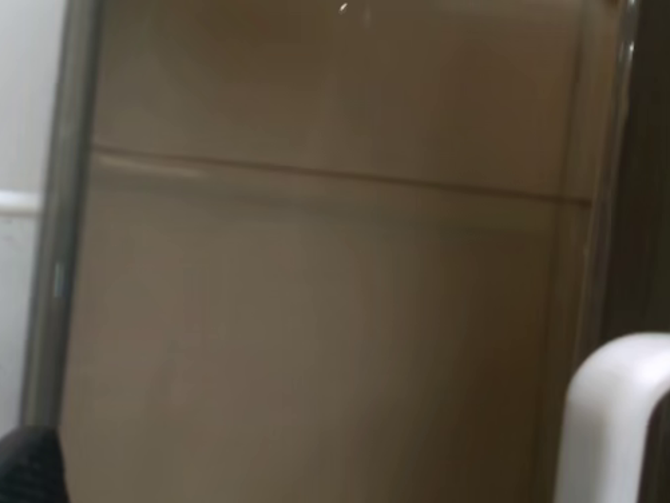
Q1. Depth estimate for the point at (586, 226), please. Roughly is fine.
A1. 27 centimetres

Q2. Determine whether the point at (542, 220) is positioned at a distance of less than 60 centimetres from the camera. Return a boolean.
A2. True

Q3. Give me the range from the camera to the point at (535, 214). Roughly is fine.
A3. 27 centimetres

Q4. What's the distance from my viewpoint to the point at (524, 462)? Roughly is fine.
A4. 28 centimetres

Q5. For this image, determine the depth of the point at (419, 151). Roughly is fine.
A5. 25 centimetres

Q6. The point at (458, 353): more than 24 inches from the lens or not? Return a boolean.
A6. False

